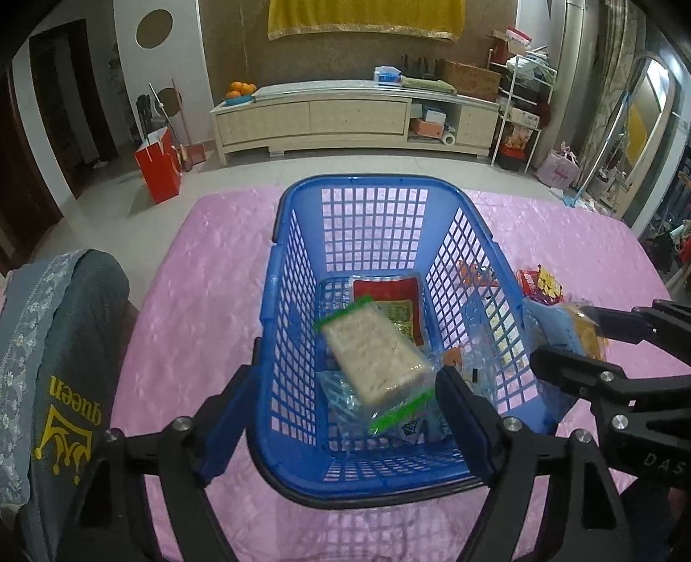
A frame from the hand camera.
1. Does this frame include the pink counter? Write 1 for yes and 0 for no.
1
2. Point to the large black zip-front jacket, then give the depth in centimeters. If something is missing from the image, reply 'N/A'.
N/A
